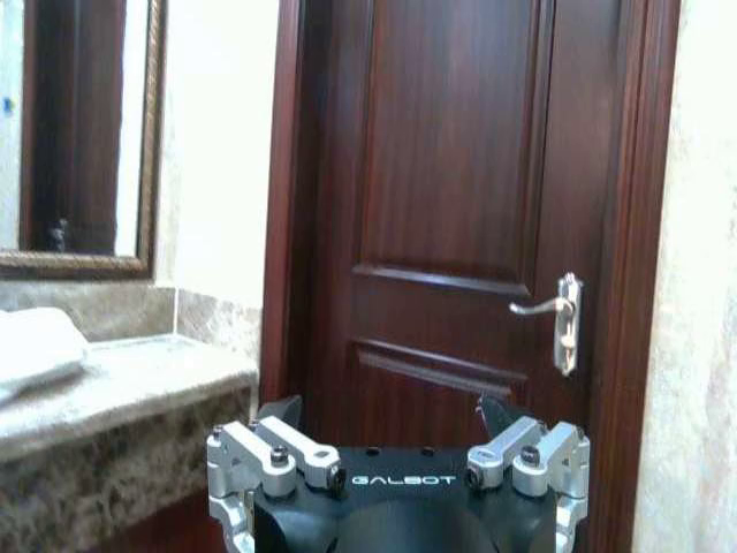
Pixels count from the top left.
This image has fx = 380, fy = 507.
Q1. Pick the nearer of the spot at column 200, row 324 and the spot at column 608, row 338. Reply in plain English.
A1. Of the spot at column 200, row 324 and the spot at column 608, row 338, the one in front from the camera's view is the spot at column 608, row 338.

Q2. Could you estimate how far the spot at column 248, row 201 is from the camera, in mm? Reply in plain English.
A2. The estimated depth of the spot at column 248, row 201 from the camera is 1020 mm.

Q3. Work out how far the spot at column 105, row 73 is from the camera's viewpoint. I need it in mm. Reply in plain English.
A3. The scene depth at the spot at column 105, row 73 is 1519 mm.

